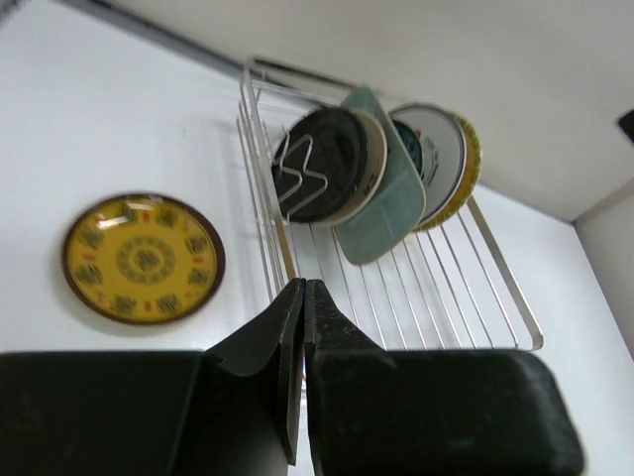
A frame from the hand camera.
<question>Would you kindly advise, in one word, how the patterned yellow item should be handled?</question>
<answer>Gently</answer>
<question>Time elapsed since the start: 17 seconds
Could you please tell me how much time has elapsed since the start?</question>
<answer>17 seconds have elapsed since the start.</answer>
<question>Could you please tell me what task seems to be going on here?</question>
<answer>Arranging dishes in a rack</answer>
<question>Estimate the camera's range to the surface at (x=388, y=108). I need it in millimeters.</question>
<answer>698</answer>
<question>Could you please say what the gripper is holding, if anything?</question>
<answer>Nothing, it appears empty</answer>
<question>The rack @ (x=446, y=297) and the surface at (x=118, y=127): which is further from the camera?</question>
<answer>rack @ (x=446, y=297)</answer>
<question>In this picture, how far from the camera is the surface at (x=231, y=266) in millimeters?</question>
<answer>436</answer>
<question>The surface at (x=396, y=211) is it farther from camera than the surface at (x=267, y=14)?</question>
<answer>no</answer>
